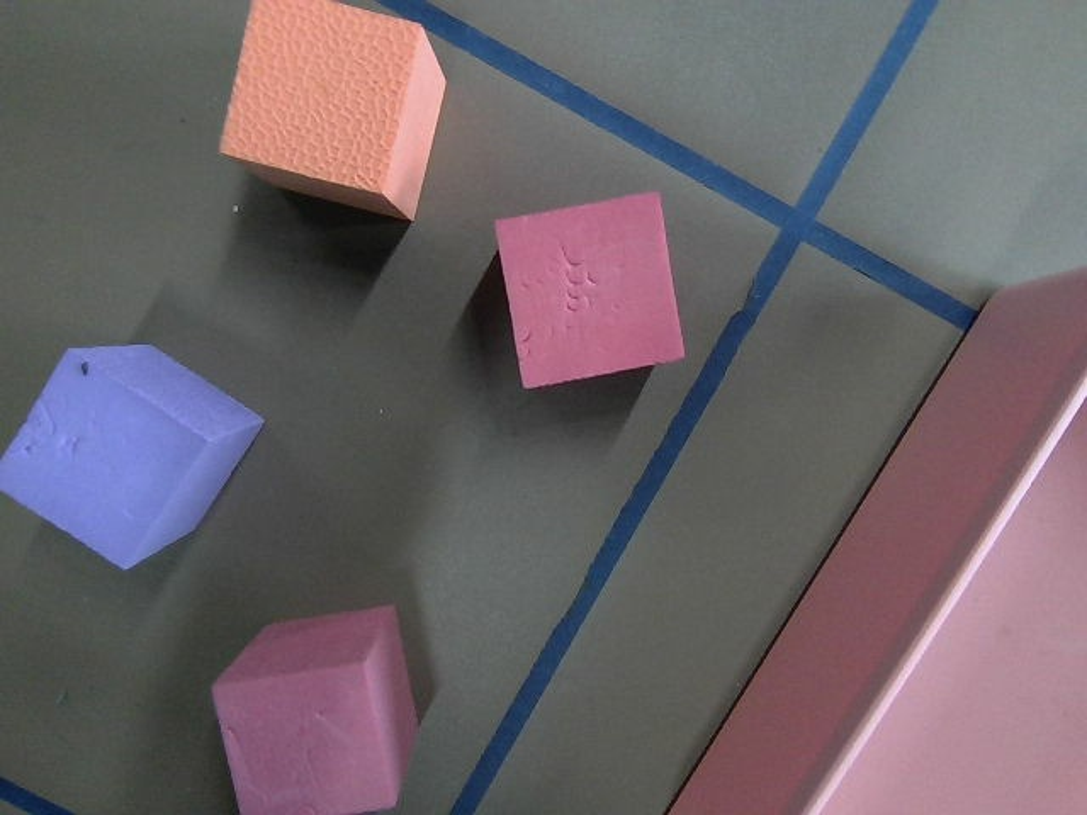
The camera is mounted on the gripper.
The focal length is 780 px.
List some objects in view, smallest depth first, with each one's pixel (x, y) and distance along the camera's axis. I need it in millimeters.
pink box: [335, 101]; 277 mm
pink cube: [590, 289]; 286 mm
purple cube: [124, 450]; 290 mm
pink cube: [318, 715]; 300 mm
pink box: [936, 661]; 359 mm

